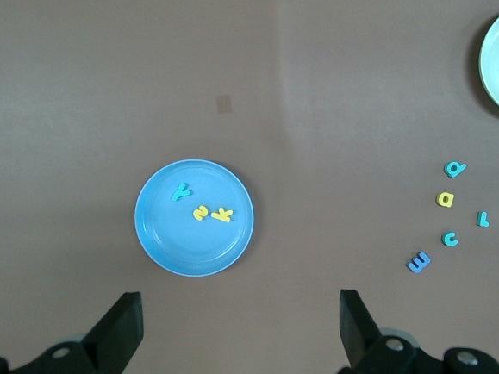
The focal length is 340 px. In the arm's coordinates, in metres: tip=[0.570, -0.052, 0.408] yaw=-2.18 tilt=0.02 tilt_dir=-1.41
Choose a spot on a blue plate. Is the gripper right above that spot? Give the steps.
Blue plate: at (190, 242)
Going straight down, the gripper lands at: (255, 189)
Offset right in the picture ≈ -0.113 m
Offset up in the picture ≈ -0.090 m
Picture right, in the arm's axes = (cos(yaw), sin(yaw)) = (cos(-2.18), sin(-2.18)) = (-0.572, -0.820)
Picture up, in the arm's axes = (-sin(yaw), cos(yaw)) = (0.820, -0.572)
Move = offset right × picture right + offset up × picture up = -0.113 × (-0.572, -0.820) + (-0.090) × (0.820, -0.572) = (-0.009, 0.144) m
Goal = tip + move = (0.570, -0.052) + (-0.009, 0.144) = (0.561, 0.092) m
Distance to move = √((-0.009)² + 0.144²) = 0.144 m
Lined up (within 0.02 m)? 0.144 ≥ 0.02, so no
